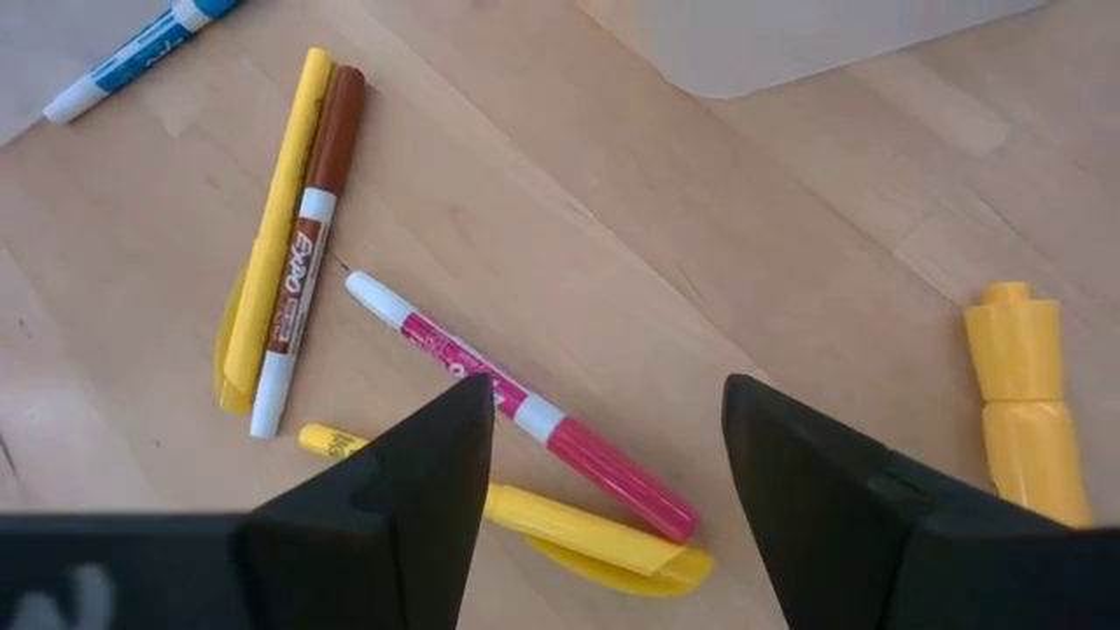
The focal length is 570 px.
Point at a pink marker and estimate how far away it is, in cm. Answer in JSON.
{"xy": [573, 443], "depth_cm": 16.4}
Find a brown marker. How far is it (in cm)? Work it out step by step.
Location: (333, 151)
Edge pixels: (261, 436), (353, 69)
Size in pixels = √((353 − 261)² + (436 − 69)²) = 378 px
Real size ≈ 13.5 cm
Distance = focal length × real size / size in pixels = 570 × 13.5 / 378 = 20.4 cm
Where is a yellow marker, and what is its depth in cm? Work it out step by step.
Location: (238, 349)
Edge pixels: (225, 408), (311, 49)
Size in pixels = √((311 − 225)² + (408 − 49)²) = 369 px
Real size ≈ 13.6 cm
Distance = focal length × real size / size in pixels = 570 × 13.6 / 369 = 21.0 cm
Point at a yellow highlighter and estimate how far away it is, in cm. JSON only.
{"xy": [1012, 324], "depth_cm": 13.3}
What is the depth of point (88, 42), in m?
0.24
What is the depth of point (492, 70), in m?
0.20
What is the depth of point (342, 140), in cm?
20.4
